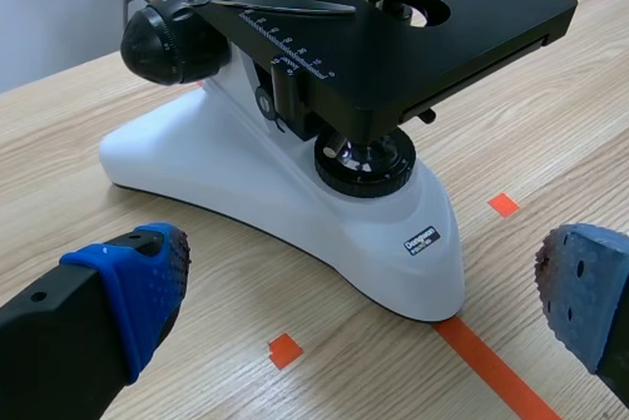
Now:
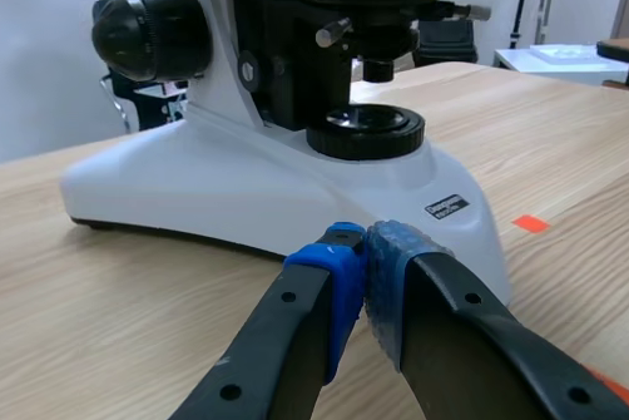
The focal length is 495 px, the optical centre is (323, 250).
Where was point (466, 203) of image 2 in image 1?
[438, 236]
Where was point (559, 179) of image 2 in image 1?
[545, 145]
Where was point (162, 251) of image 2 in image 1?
[192, 219]
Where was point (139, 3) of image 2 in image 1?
[161, 21]
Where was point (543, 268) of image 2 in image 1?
[499, 261]
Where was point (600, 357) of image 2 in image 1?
[516, 354]
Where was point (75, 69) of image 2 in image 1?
out of view
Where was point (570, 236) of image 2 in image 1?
[533, 222]
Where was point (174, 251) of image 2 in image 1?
[202, 219]
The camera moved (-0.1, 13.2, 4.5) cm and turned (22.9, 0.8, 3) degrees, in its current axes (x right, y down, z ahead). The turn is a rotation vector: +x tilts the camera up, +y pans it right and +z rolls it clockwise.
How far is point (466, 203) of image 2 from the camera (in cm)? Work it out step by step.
Match in image 1: (438, 236)
Lens distortion: small
Corrected for the turn = (438, 236) rotated by (-22.9, -0.8, -3) degrees = (443, 436)
Disparity in y = 436 - 203 = 233 px
Pixels from centre = 436 - 250 = 186 px
Depth = (focal length × move down - pixels from centre × move ahead) / disparity = (495 × 13.2 - 186 × 4.5) / 233 = (6534 - 837) / 233 = 5697 / 233 = 24.5 cm
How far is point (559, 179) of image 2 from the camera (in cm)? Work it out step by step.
Match in image 1: (545, 145)
Lens distortion: small
Corrected for the turn = (545, 145) rotated by (-22.9, -0.8, -3) degrees = (534, 334)
Disparity in y = 334 - 179 = 155 px
Pixels from centre = 334 - 250 = 84 px
Depth = (focal length × move down - pixels from centre × move ahead) / disparity = (495 × 13.2 - 84 × 4.5) / 155 = (6534 - 378) / 155 = 6156 / 155 = 39.7 cm
